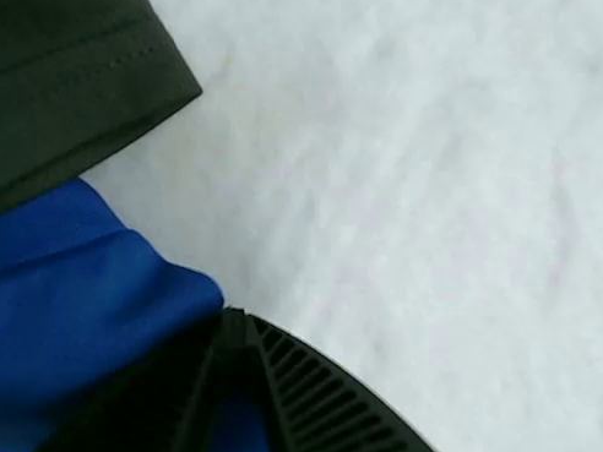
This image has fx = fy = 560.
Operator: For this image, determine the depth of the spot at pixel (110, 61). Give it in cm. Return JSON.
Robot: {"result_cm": 11}
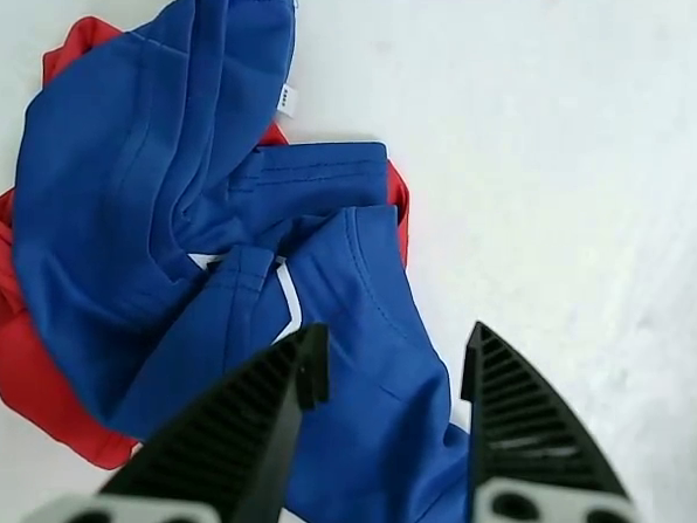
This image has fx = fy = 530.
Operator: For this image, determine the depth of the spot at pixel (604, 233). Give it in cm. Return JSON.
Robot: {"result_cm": 24}
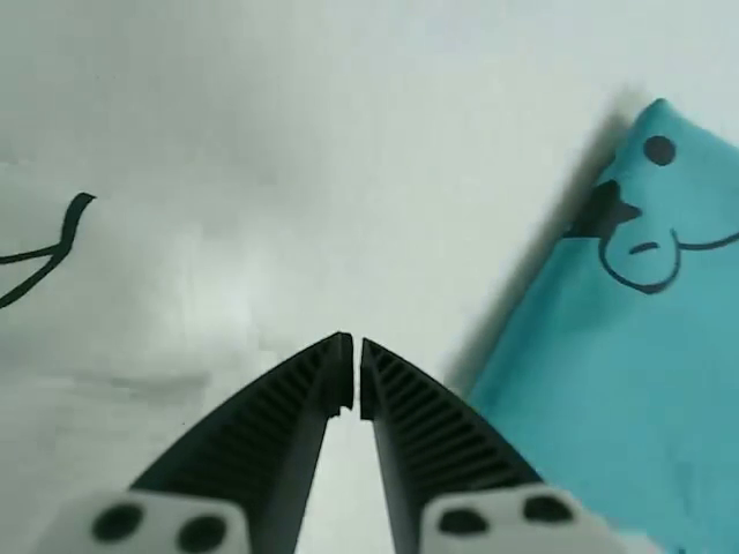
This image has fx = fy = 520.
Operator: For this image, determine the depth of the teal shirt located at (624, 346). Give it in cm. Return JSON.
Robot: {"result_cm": 18}
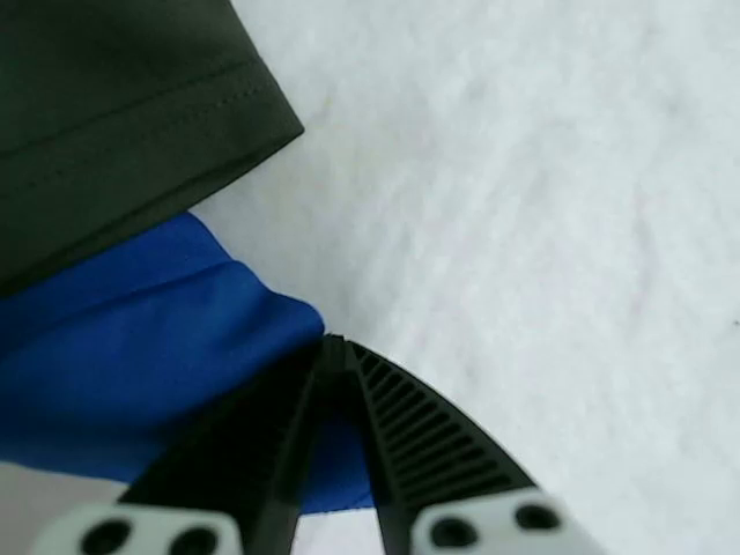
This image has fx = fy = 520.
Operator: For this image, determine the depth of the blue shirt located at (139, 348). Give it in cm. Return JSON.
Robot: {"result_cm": 10}
